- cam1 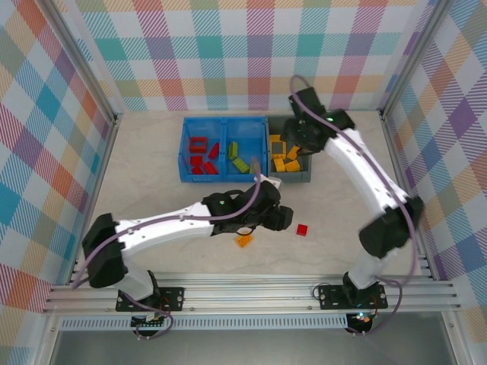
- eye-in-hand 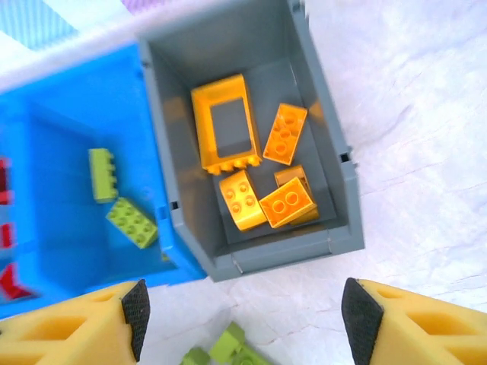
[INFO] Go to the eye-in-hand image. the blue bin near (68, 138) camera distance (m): 0.365
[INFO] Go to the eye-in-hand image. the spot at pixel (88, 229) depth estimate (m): 0.355
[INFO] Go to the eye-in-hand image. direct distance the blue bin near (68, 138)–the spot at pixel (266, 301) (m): 0.307
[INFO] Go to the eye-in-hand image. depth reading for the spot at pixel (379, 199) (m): 0.325
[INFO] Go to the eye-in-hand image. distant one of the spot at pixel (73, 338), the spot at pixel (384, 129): spot at pixel (384, 129)
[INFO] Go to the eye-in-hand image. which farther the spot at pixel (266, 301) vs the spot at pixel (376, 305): spot at pixel (266, 301)
